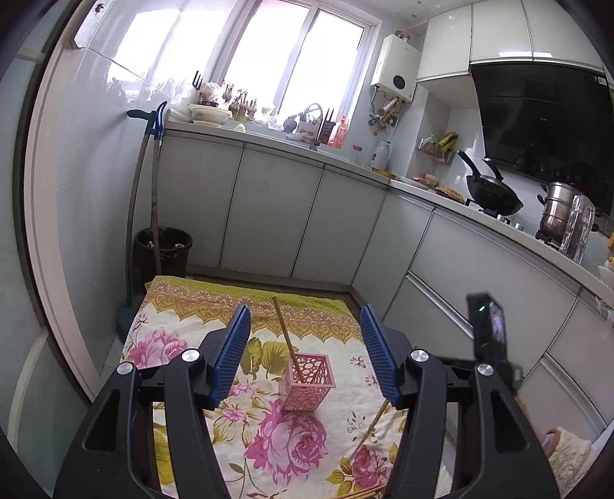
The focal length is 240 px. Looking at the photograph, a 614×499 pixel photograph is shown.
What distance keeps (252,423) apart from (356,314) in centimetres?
109.8

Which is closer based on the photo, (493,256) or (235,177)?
(493,256)

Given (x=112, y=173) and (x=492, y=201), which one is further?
(x=492, y=201)

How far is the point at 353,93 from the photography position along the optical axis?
155.7 centimetres

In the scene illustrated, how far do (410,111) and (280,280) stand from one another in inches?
62.71

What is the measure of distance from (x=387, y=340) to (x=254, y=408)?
0.387 metres

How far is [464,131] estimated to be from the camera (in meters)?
1.294

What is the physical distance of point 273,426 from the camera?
13.08 inches

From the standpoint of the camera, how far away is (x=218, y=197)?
1.056 meters

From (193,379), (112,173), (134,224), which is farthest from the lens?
(134,224)

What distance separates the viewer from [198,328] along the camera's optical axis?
19.12 inches

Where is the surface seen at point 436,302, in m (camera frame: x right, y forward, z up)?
(0.532, 0.856, -0.210)

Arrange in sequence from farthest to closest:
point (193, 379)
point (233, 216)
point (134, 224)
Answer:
point (233, 216) > point (134, 224) > point (193, 379)

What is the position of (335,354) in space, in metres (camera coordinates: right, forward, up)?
(0.073, 0.558, -0.263)

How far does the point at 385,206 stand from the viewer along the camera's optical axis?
1.278 meters

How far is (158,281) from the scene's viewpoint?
1.870 ft

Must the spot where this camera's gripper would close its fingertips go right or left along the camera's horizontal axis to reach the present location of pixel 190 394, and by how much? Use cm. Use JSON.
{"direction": "left", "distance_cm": 3.7}

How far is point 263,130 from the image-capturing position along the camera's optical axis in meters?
1.486

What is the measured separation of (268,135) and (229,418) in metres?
1.606

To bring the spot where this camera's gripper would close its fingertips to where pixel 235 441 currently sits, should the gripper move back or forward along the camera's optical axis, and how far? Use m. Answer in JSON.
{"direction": "forward", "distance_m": 0.150}

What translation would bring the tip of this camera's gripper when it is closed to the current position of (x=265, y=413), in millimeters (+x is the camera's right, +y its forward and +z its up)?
(-76, 223, -263)

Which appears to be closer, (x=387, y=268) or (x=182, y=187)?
(x=182, y=187)

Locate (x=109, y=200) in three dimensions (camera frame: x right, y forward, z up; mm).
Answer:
(-609, 529, 156)

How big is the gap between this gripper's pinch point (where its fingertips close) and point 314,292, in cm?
132.7

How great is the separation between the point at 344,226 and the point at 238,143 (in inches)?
28.12

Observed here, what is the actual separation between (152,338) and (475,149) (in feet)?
6.308

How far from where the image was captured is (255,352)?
48.9 cm
